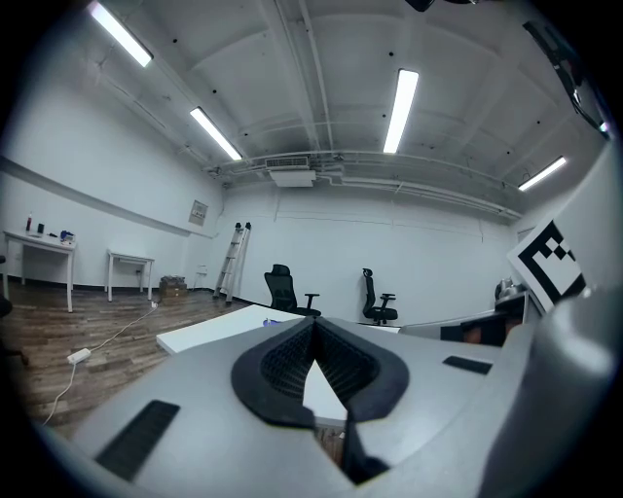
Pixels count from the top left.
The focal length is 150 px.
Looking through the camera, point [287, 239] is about 3.08 meters away.
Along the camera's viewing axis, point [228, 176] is 3.25 meters out.
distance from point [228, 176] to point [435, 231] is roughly 4.98 meters
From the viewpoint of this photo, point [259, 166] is 2.84 meters away.
